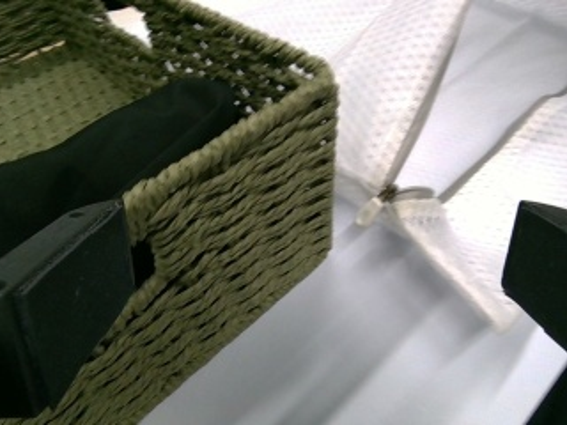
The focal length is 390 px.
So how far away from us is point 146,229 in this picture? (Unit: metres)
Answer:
approx. 0.116 metres
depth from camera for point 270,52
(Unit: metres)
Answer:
approx. 0.151 metres
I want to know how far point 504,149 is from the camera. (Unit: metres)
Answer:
approx. 0.273 metres
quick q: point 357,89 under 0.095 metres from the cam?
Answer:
nope
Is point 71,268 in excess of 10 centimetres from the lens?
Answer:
nope
